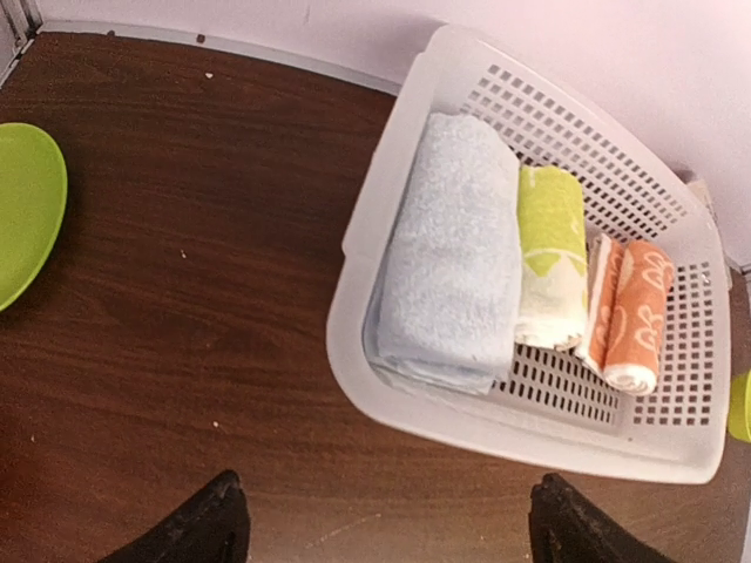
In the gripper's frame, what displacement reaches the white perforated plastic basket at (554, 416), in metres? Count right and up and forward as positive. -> 0.138, -0.129, 0.167
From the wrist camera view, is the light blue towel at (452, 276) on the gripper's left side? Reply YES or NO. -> NO
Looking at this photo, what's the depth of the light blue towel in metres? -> 0.225
